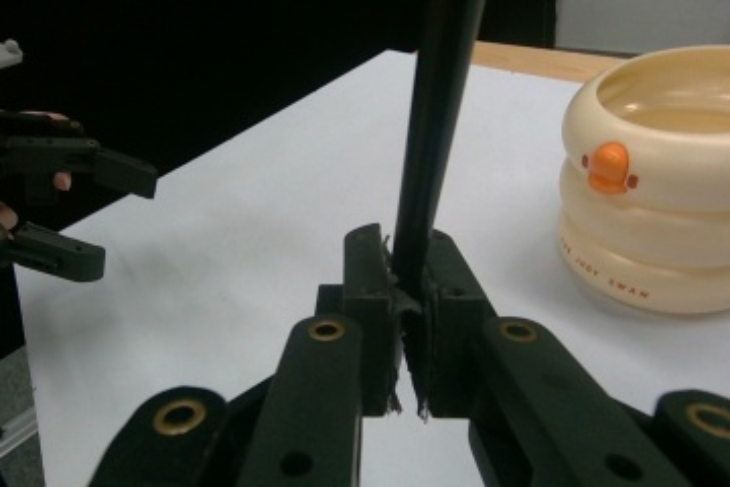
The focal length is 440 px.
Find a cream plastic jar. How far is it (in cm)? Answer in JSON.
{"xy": [672, 175], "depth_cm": 16.6}
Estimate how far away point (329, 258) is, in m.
0.315
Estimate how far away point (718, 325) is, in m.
0.208
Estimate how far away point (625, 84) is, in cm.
22.3
